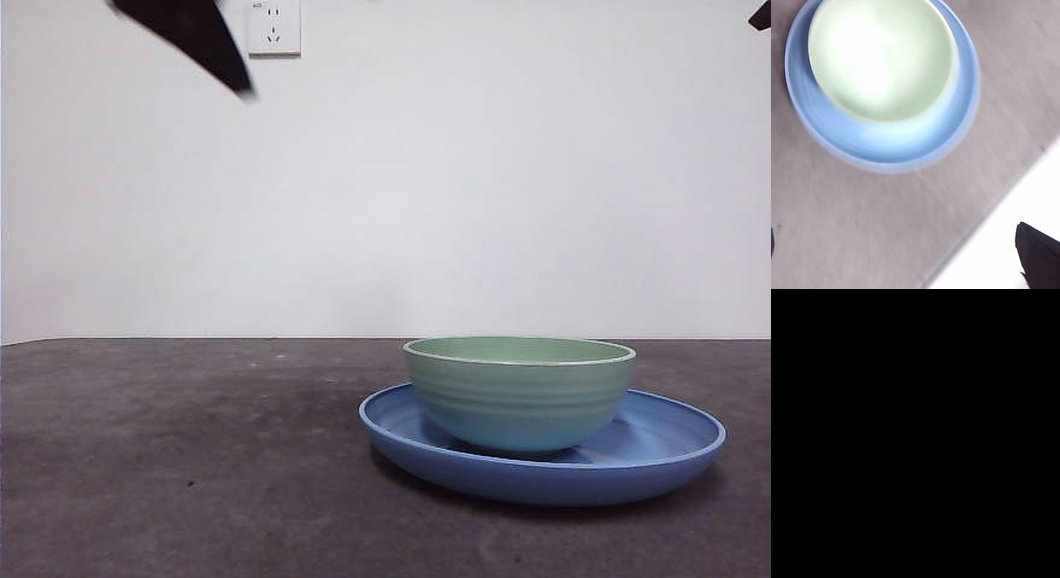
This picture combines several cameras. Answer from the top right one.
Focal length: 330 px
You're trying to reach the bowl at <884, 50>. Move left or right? left
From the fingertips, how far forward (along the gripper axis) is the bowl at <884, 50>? 26.9 cm
